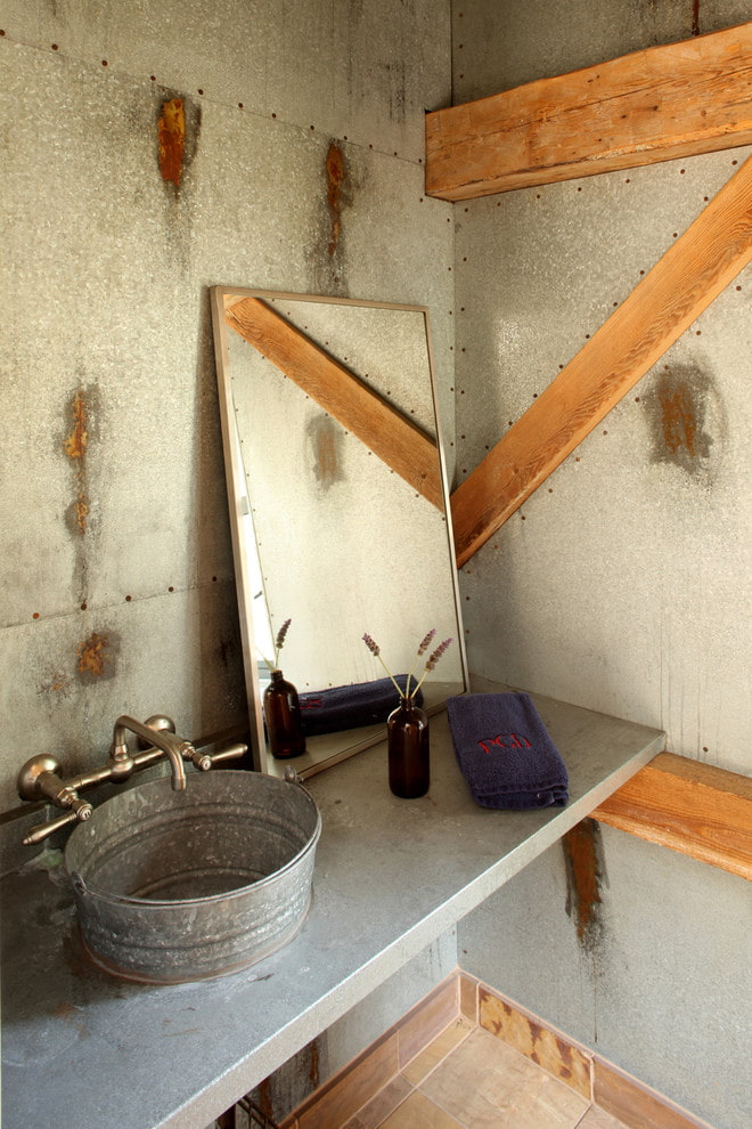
Determine the physical width of the folded towel near x=506, y=752.

0.16 m

Give me a length estimate for the mirror frame near x=237, y=519.

0.80 m

The framed mirror near x=335, y=502 length?

0.83 m

